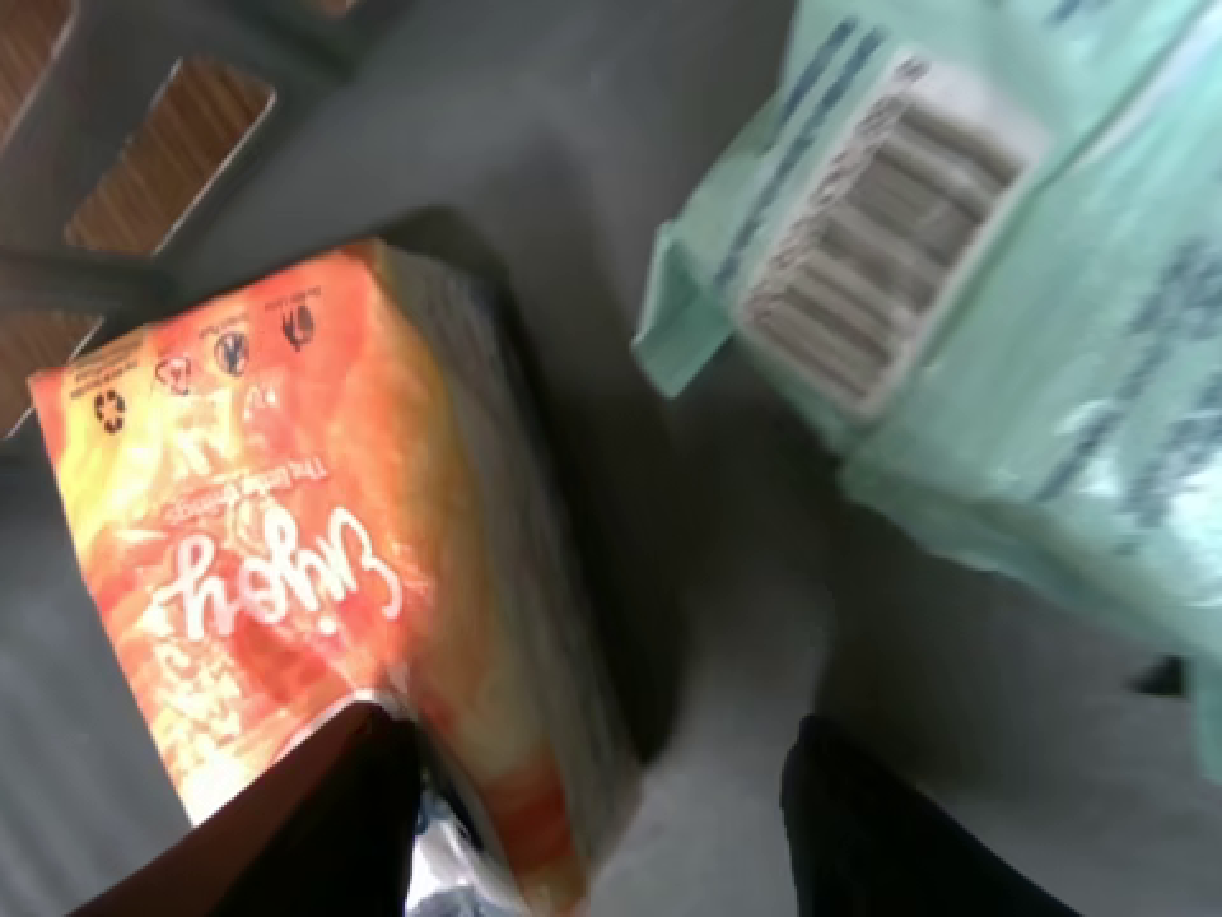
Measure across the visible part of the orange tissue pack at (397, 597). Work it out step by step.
True size ≈ 5.4 cm
Edges: (131, 687), (564, 542)
Apparent size = √((564 − 131)² + (687 − 542)²) = 457 px
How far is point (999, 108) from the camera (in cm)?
7.0
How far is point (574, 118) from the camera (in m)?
0.100
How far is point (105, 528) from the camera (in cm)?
9.5
